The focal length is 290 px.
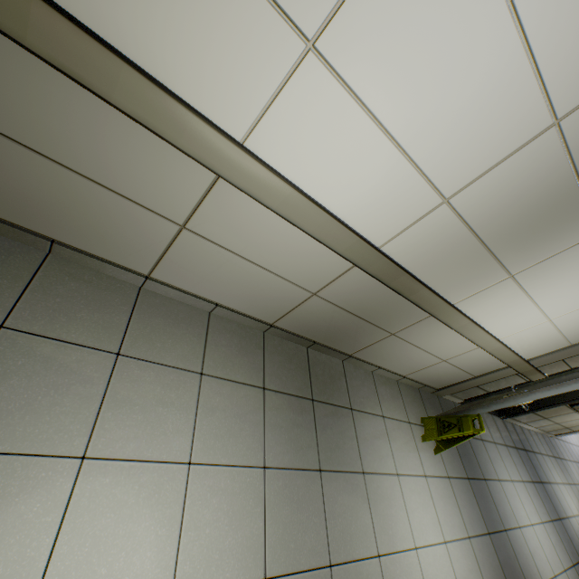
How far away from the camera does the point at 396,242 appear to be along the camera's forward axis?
1.75m

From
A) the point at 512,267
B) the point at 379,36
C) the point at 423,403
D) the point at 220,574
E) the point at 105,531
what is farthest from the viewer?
the point at 423,403

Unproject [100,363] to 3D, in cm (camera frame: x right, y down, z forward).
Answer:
(-99, 39, 152)

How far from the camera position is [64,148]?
3.99ft

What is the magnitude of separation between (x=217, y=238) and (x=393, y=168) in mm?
985

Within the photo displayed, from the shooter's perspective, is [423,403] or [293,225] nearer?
[293,225]

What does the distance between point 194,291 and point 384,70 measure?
1604mm

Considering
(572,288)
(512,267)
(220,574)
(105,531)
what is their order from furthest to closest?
(572,288)
(512,267)
(220,574)
(105,531)

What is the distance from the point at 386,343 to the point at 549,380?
2458 millimetres

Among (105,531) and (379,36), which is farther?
(105,531)

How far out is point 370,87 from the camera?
1108 mm

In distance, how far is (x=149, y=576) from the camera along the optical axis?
1230 millimetres

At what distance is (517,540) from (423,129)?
4.81 metres

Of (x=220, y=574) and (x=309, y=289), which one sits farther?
(x=309, y=289)

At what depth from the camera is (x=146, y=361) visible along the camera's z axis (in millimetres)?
1676

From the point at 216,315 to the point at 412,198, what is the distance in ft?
5.01

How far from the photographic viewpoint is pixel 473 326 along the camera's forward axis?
251cm

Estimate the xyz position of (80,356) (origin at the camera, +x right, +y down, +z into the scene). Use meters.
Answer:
(-1.06, 0.34, 1.47)

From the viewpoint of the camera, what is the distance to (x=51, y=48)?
93cm

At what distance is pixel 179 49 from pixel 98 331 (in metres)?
1.39

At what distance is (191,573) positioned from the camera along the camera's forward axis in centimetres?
133

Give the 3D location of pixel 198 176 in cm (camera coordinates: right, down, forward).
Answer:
(-42, -53, 135)

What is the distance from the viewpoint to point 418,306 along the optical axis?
2219 millimetres
